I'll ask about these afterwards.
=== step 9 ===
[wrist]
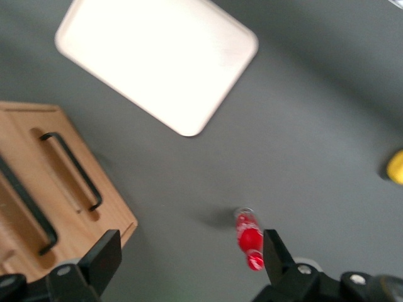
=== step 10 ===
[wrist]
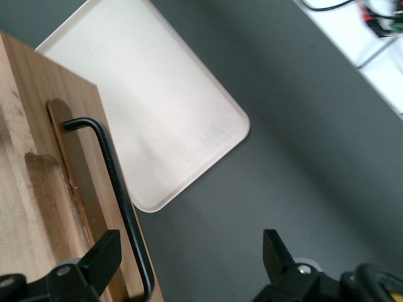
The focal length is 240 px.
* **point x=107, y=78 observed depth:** 46.0 centimetres
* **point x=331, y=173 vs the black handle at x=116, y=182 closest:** the black handle at x=116, y=182
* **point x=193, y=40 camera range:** 45.2 centimetres
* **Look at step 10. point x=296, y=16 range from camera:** 44.4 centimetres
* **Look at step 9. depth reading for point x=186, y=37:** 53.3 centimetres
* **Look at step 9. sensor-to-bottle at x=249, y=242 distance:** 46.2 centimetres
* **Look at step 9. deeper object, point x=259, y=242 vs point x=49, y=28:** point x=49, y=28
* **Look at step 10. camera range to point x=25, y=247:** 22.8 centimetres
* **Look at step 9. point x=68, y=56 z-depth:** 54.7 centimetres
